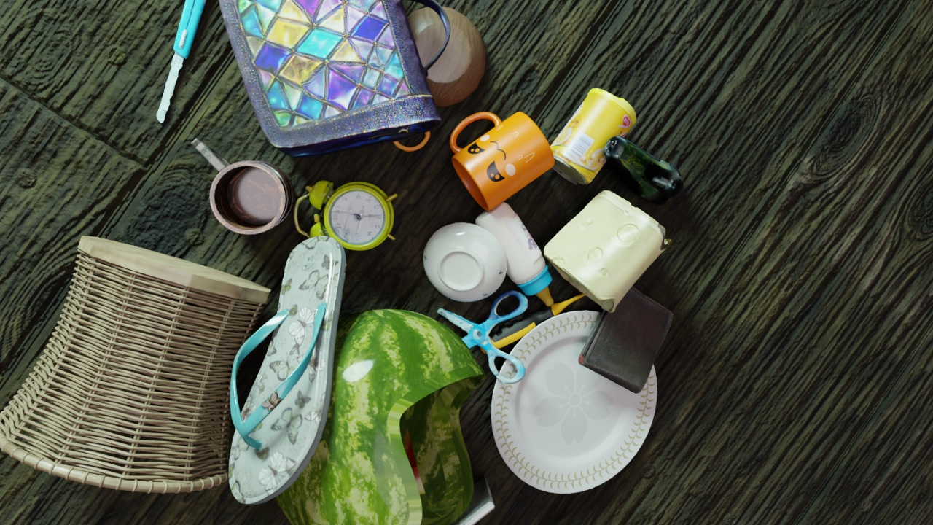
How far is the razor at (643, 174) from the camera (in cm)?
81.6
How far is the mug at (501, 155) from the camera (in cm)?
79.8
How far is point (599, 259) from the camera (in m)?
0.772
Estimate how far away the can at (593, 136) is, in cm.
81.6
